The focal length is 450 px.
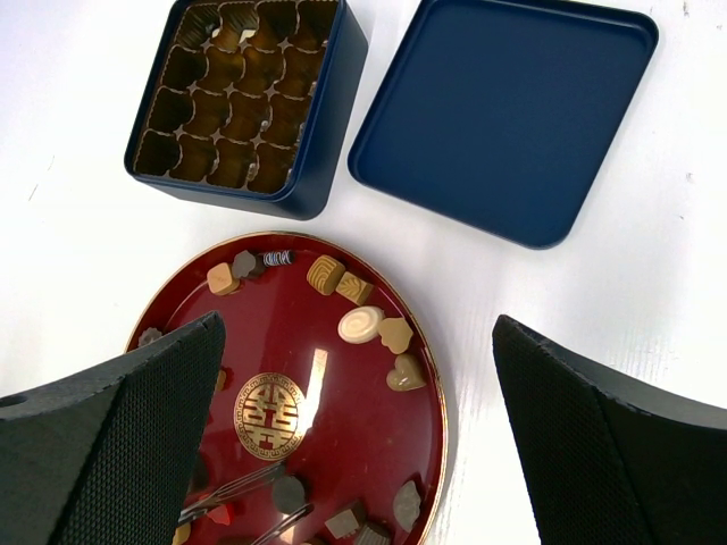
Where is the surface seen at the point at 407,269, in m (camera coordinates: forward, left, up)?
(0.351, -0.033, 0.002)

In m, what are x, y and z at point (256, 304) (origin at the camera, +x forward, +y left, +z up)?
(0.388, 0.095, -0.029)

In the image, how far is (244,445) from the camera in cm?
36.8

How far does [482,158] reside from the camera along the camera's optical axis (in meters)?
0.34

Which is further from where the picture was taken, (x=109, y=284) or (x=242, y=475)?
(x=109, y=284)

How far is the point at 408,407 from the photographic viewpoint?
1.070ft

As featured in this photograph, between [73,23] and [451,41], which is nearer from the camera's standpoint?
[451,41]

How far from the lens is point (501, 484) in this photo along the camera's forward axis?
30.0 cm

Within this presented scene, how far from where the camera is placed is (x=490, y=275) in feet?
1.08

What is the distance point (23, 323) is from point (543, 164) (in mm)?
561

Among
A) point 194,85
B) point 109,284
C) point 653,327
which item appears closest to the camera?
point 653,327

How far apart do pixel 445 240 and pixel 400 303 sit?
0.207 feet

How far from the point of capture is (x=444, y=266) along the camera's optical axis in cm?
34.1

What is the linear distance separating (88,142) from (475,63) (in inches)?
17.29

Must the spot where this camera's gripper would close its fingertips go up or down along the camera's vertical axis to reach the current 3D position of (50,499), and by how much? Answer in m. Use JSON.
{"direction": "down", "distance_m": 0.017}

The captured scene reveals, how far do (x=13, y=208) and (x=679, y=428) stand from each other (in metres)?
0.68

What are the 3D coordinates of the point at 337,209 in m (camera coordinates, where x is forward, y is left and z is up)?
(0.382, 0.023, 0.054)

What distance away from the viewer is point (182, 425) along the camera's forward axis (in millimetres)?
116

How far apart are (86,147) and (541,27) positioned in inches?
19.38

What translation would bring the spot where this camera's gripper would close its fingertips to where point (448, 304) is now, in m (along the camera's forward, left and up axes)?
(0.185, -0.065, -0.007)

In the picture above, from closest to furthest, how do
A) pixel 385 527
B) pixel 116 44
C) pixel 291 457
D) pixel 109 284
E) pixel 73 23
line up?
pixel 385 527, pixel 291 457, pixel 109 284, pixel 116 44, pixel 73 23

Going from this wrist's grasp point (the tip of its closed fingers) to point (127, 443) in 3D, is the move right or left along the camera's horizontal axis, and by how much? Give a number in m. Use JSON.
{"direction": "left", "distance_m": 0.045}

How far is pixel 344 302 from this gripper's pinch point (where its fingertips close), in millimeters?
210

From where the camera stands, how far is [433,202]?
353 millimetres

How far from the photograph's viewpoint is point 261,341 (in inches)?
14.95

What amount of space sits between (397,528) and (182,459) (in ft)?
0.80

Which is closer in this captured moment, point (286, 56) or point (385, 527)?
point (385, 527)
